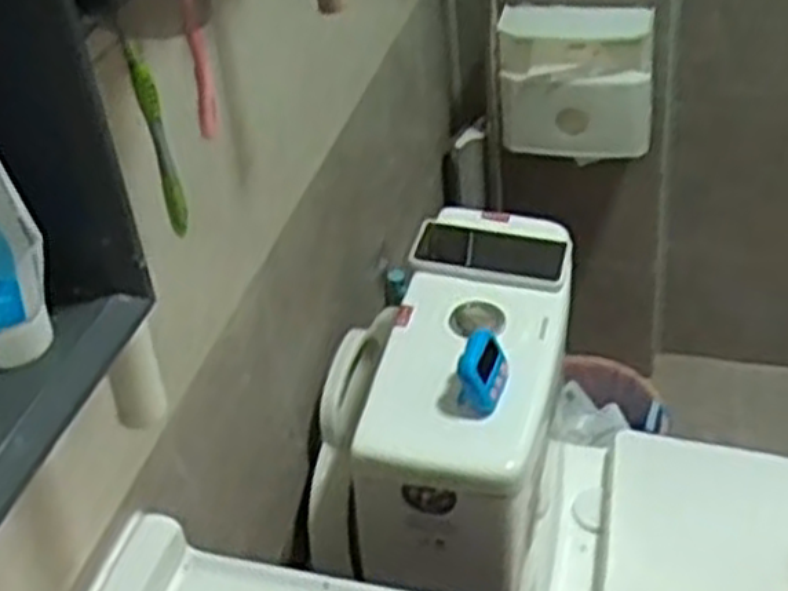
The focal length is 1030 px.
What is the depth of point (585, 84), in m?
1.481
